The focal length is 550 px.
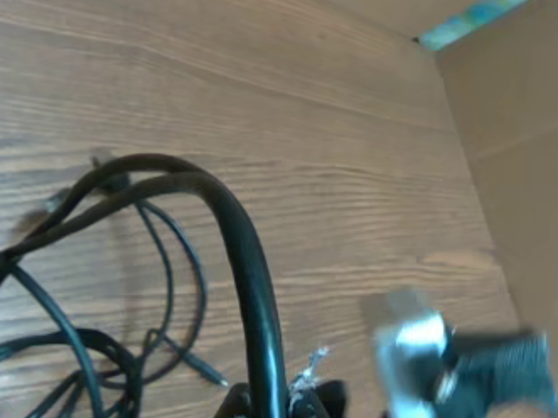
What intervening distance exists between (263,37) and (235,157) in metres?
0.181

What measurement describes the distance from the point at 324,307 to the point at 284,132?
0.645ft

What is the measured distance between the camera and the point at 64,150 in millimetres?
413

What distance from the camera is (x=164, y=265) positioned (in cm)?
44.3

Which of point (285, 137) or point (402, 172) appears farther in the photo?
point (402, 172)

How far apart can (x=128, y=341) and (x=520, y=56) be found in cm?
78.6

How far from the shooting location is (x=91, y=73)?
453 mm

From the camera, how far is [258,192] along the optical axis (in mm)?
549

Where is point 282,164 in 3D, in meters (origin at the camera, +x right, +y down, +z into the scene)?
(0.004, -0.048, 0.590)

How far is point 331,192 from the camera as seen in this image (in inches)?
25.06

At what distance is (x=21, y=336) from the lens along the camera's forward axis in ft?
1.142

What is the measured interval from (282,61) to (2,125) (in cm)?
35.2

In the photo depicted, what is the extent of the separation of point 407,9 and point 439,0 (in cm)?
5.2

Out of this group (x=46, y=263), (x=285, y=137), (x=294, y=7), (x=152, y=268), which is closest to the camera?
(x=46, y=263)

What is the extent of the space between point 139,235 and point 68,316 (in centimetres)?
8.8

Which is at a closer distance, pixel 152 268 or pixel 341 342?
pixel 152 268

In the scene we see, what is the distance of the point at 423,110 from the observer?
0.895 meters

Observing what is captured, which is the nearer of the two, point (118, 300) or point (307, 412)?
point (307, 412)

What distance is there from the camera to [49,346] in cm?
35.9

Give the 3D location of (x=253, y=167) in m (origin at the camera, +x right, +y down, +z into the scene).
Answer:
(-0.026, -0.042, 0.557)

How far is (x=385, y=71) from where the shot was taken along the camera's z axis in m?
0.836

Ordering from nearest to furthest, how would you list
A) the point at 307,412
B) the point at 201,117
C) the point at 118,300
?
1. the point at 307,412
2. the point at 118,300
3. the point at 201,117

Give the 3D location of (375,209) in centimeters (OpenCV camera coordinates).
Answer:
(12.1, 0.1, 69.1)
